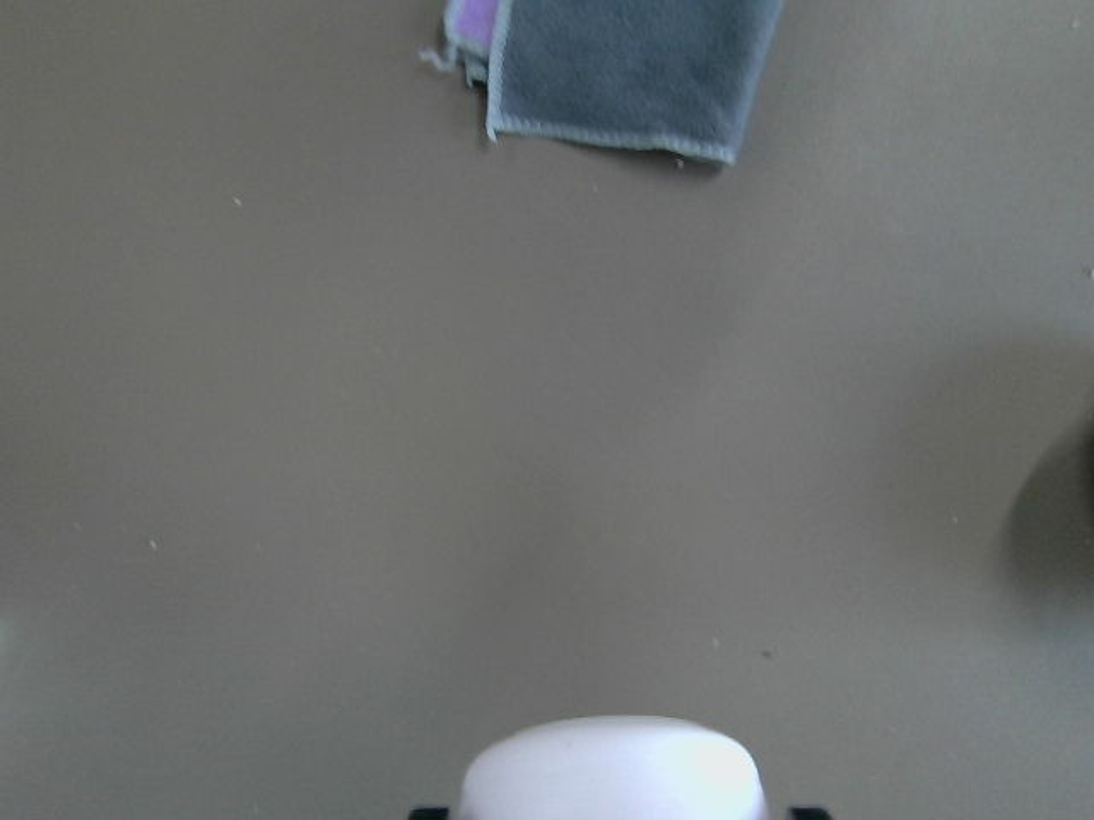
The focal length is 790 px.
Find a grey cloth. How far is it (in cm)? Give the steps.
Position in the image: (605, 72)
Endpoints: (491, 69), (757, 81)
Size in the image = sqrt((757 - 491)**2 + (81 - 69)**2) = 266 px
True size ~ 10.8 cm
Distance from the camera = focal length * true size / size in the image = 790 * 10.8 / 266 = 32.1 cm
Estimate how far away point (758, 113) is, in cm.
33.1
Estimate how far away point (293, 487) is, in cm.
35.8
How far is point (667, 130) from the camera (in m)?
0.321
